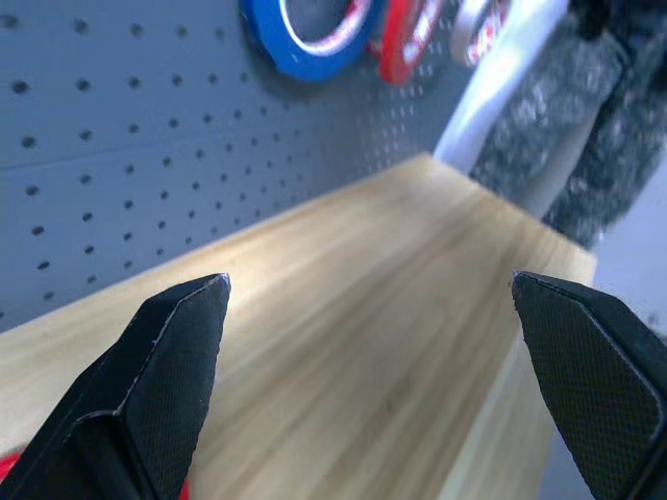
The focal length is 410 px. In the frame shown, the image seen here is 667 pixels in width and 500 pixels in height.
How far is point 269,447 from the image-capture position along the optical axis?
9.43 inches

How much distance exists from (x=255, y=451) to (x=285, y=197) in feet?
0.755

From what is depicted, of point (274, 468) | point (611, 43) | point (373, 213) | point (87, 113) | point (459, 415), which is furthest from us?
point (611, 43)

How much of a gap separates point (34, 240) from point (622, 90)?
107.1 centimetres

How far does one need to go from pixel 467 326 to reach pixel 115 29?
0.335m

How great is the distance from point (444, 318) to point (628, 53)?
2.765ft

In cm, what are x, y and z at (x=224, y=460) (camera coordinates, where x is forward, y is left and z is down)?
(22.6, 6.0, 11.6)

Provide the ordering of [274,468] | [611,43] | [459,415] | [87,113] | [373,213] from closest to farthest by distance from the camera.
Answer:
[87,113] → [274,468] → [459,415] → [373,213] → [611,43]

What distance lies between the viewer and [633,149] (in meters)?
0.882

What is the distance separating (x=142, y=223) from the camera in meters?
0.270

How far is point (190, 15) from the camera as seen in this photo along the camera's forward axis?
203mm

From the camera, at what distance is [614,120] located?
0.888 metres

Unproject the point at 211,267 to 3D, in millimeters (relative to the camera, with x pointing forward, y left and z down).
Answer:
(327, 97, 13)

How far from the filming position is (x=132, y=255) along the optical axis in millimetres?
283

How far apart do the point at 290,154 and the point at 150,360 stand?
30.4 centimetres

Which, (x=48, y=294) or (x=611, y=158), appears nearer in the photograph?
(x=48, y=294)

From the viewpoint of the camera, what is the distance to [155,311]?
0.247ft

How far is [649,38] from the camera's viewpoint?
0.819m

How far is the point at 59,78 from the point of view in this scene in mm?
179

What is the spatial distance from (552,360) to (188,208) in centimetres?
26.5

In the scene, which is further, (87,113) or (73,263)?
(73,263)

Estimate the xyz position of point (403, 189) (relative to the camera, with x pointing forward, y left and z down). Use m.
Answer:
(0.530, -0.091, -0.080)

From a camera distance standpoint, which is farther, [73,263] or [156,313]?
[73,263]
